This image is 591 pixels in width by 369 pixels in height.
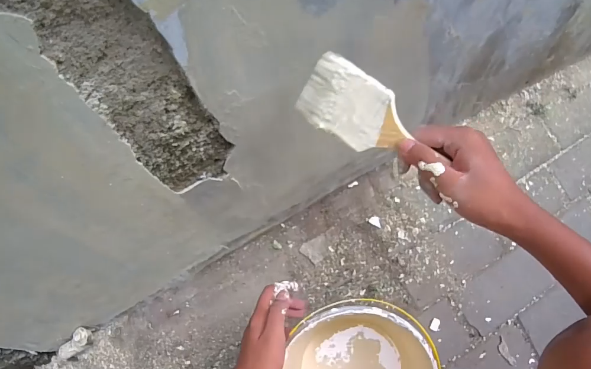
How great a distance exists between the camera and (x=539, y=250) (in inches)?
10.32

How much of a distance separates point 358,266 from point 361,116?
1.135ft

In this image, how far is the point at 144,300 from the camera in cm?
61.5

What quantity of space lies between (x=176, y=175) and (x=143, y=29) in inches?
7.58

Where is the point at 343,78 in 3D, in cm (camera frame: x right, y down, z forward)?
(4.3, -9.8, 32.2)

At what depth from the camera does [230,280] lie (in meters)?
0.622

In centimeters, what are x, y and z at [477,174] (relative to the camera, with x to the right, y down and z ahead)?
(15.5, -1.3, 28.5)

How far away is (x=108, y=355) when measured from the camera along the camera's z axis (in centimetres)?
57.6

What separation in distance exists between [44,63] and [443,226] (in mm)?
620

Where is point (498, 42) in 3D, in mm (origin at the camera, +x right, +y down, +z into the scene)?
(317, -240, 488)

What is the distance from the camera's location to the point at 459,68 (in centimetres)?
50.7

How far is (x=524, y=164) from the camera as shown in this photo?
621 mm

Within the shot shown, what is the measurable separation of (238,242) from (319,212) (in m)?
0.153

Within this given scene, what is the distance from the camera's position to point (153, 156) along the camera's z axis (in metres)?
0.356

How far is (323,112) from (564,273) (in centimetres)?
26.7

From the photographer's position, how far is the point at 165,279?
0.591 m

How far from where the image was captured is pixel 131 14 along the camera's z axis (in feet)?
0.746
